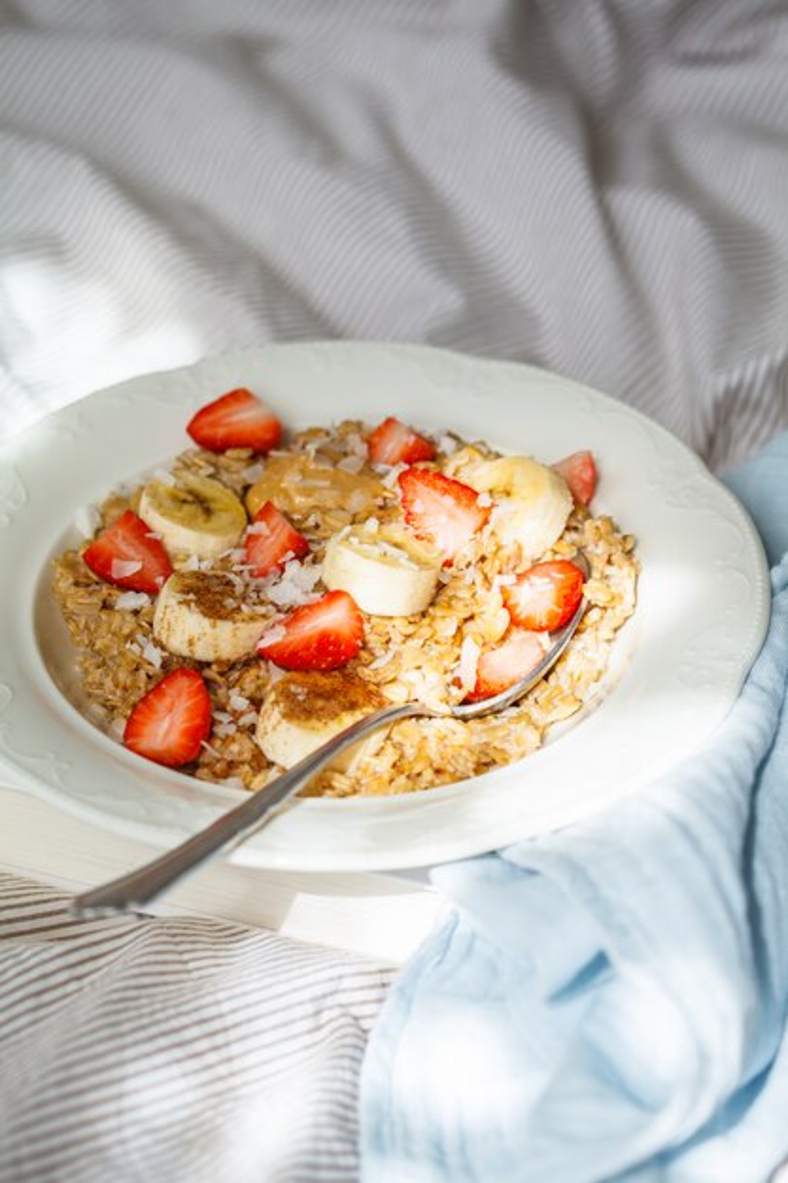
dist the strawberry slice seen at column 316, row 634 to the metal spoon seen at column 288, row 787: 3.0 inches
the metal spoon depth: 21.9 inches
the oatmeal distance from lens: 24.6 inches
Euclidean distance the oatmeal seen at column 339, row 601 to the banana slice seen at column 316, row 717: 1.7 inches
